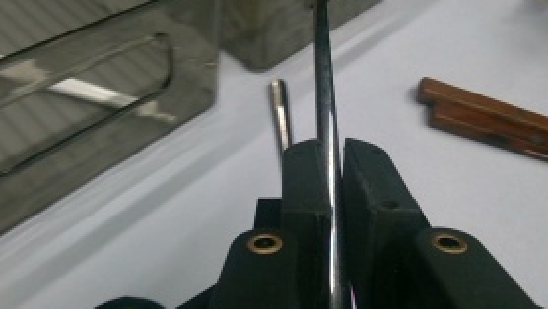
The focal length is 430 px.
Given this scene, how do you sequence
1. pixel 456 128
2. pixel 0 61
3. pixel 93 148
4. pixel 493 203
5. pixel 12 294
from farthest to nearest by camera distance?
1. pixel 456 128
2. pixel 493 203
3. pixel 93 148
4. pixel 12 294
5. pixel 0 61

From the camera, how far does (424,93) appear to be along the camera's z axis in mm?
252

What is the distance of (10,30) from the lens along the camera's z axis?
0.844 ft

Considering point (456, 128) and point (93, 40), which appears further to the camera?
point (456, 128)

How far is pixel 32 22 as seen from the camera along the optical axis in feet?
0.865

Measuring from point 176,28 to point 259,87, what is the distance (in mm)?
82

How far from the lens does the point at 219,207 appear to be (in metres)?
0.199

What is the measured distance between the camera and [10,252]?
17.5 centimetres

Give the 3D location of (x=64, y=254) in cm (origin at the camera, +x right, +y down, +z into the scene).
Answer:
(-8.5, 4.1, 17.7)

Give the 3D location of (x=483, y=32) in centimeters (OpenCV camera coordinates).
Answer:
(16.3, -9.5, 32.2)

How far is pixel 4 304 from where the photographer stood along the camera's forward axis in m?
0.163

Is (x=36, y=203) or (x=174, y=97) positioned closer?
(x=36, y=203)

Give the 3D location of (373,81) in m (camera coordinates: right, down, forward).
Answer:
(0.063, -0.046, 0.269)

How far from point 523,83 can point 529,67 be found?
22 mm

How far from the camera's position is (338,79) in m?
0.266

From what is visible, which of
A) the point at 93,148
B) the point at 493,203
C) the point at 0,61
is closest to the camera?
the point at 0,61

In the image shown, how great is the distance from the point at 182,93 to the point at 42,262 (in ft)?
0.308

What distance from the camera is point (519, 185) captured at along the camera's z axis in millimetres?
228

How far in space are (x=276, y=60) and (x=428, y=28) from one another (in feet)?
0.435

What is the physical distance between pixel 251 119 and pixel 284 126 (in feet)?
0.062

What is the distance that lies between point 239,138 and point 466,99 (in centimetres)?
13.7

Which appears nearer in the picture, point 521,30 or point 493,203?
point 493,203

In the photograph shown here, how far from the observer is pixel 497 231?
0.208 m
